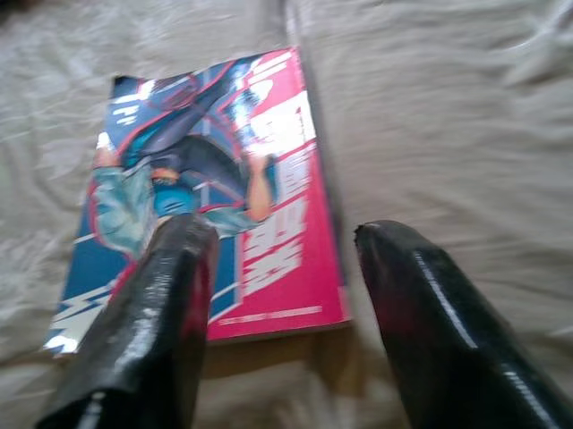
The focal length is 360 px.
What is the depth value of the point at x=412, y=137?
9.3 inches, roughly.
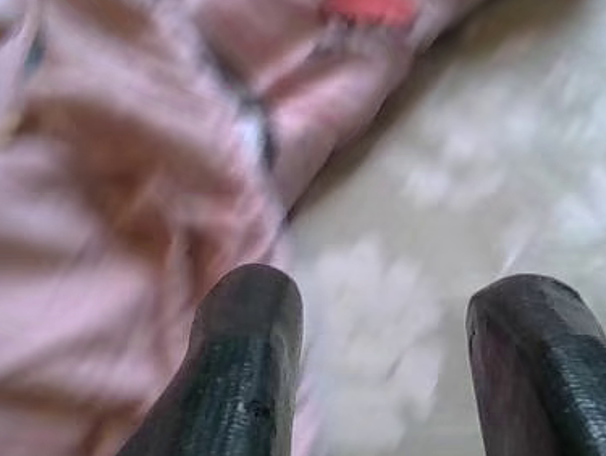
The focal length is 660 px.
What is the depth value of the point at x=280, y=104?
14.9 inches, roughly.
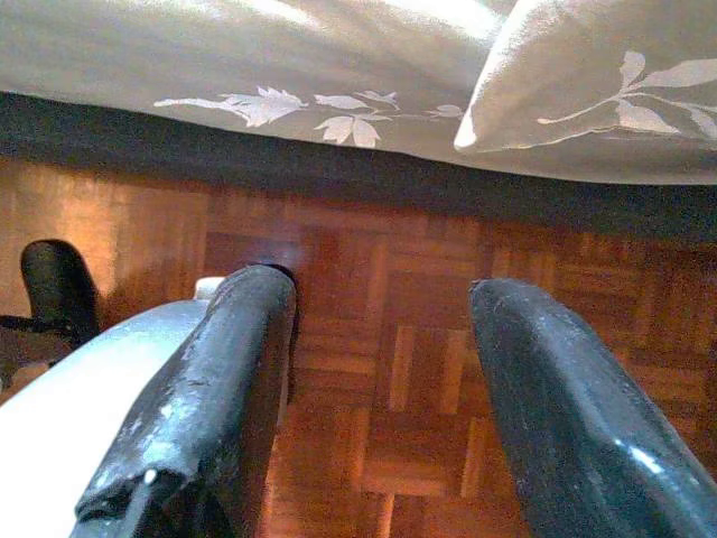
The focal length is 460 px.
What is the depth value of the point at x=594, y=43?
7.0 inches, roughly.
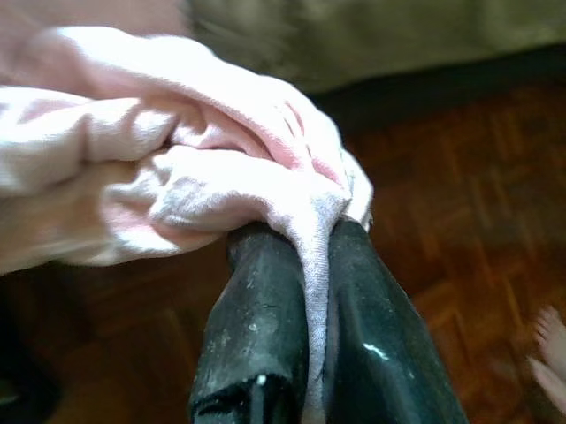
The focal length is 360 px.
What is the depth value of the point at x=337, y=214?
3.0 inches, roughly.
